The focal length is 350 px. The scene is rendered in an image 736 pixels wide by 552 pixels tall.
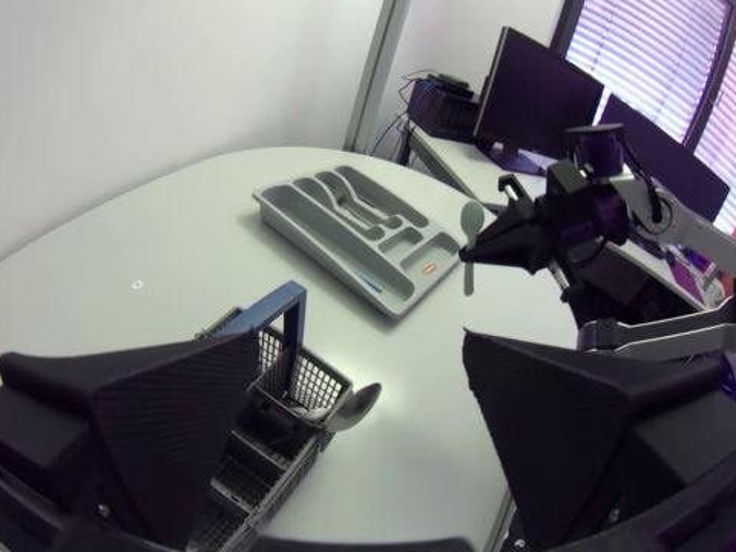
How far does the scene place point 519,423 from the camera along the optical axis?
74 mm

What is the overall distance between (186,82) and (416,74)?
51.14 inches

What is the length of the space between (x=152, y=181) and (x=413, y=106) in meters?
1.146

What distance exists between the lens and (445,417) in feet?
1.471

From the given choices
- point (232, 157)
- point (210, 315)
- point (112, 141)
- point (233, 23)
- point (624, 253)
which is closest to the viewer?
point (210, 315)

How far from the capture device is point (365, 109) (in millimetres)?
949

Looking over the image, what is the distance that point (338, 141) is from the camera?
1395mm

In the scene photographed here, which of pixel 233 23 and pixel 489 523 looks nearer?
pixel 489 523

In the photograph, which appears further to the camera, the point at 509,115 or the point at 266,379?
the point at 509,115

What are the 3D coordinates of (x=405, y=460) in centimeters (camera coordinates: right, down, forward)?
(4.8, 23.2, 39.0)

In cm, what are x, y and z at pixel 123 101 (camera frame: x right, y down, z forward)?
(-48.8, -33.7, 50.0)

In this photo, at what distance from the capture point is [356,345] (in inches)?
19.86

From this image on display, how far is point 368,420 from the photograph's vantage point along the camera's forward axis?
42.1cm

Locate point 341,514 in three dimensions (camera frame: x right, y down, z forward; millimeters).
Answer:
(-28, 267, 322)

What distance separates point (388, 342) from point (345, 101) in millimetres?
1087

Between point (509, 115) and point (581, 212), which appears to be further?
point (509, 115)

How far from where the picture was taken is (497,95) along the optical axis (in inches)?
42.67

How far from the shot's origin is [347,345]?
1.641ft

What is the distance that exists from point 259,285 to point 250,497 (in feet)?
1.079

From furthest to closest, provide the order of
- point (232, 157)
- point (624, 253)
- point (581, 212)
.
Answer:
1. point (624, 253)
2. point (232, 157)
3. point (581, 212)

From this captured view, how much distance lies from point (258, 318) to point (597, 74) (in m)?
2.545

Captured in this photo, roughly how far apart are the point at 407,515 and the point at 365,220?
580 mm

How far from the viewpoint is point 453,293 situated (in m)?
0.647
